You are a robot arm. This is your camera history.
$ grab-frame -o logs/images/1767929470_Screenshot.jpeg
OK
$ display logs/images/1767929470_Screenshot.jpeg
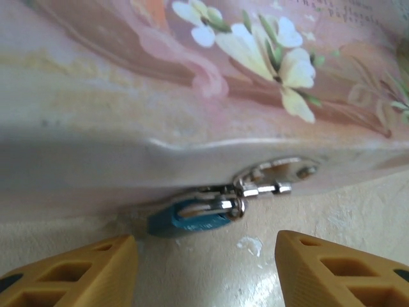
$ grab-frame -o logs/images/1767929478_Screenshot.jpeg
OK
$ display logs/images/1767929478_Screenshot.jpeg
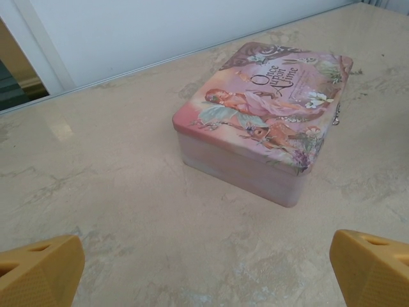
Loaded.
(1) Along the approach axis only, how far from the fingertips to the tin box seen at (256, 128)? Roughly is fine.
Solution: 0.21 m
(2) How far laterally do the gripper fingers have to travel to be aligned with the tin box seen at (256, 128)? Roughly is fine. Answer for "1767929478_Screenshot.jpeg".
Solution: Right: 0.06 m
